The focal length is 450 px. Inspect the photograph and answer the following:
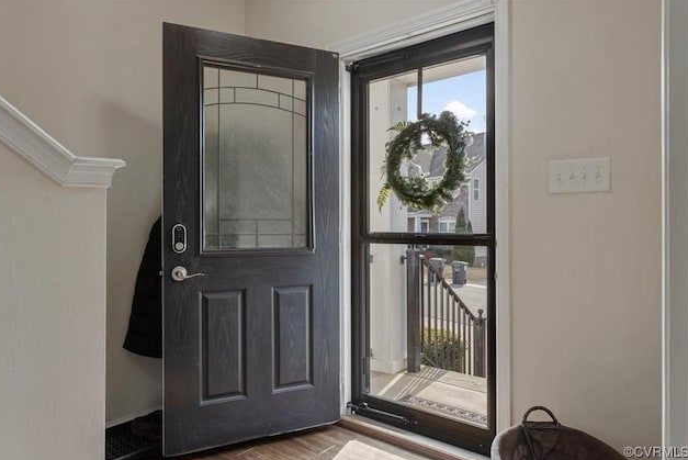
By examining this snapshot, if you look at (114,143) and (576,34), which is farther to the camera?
(114,143)

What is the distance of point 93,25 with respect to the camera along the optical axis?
91.3 inches

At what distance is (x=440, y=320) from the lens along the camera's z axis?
2418 millimetres

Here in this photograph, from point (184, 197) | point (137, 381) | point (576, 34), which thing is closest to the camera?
point (576, 34)

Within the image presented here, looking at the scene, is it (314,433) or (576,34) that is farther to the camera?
(314,433)

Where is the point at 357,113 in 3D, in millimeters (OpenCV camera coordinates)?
(75, -668, 2606)

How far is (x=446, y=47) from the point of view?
2.25 metres

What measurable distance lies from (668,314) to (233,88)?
2102 millimetres

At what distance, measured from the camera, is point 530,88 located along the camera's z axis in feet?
6.01

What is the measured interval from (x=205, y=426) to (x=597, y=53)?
7.48 ft

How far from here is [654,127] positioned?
5.12 feet

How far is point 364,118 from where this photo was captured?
2598 mm

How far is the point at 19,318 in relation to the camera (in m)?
1.34

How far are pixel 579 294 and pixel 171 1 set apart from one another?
261cm

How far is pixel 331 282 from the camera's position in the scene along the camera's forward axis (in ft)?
8.06

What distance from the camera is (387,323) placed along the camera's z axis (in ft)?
8.60

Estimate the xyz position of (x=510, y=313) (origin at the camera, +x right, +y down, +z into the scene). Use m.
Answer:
(0.70, 0.35, 1.89)

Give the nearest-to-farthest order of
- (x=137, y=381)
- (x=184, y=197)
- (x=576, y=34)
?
(x=576, y=34), (x=184, y=197), (x=137, y=381)

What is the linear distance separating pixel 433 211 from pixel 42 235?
1.65 m

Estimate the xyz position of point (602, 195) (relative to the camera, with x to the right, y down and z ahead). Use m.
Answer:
(0.95, -0.12, 1.67)

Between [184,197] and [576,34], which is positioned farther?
[184,197]

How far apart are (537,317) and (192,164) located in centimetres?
166

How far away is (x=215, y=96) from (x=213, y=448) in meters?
1.72
